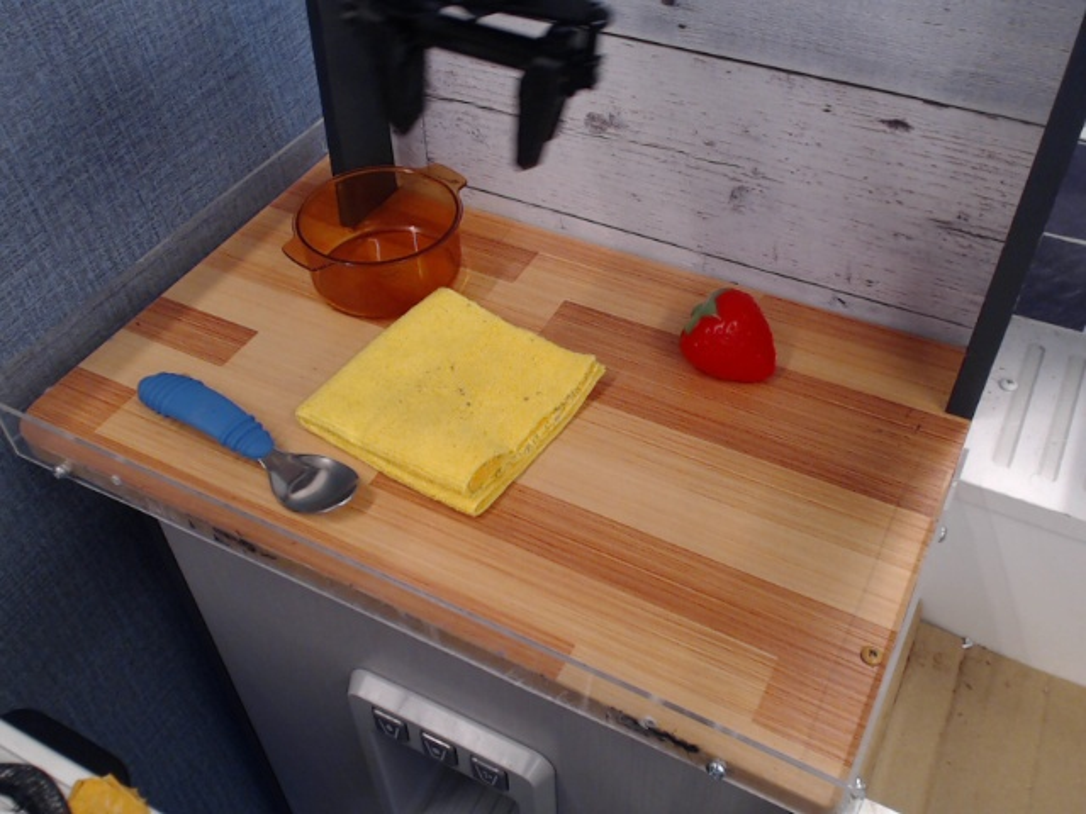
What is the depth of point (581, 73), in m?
0.380
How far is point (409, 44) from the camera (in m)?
0.398
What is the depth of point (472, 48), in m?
0.388
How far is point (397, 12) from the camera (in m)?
0.388
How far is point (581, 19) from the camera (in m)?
0.363
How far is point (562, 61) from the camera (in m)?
0.371
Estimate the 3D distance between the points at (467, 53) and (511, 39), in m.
0.019
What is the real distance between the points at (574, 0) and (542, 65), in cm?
2.5
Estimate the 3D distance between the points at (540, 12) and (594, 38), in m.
0.022
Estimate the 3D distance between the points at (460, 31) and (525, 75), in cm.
3.1
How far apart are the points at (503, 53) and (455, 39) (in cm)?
1.9
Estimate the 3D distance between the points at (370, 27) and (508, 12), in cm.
5.6
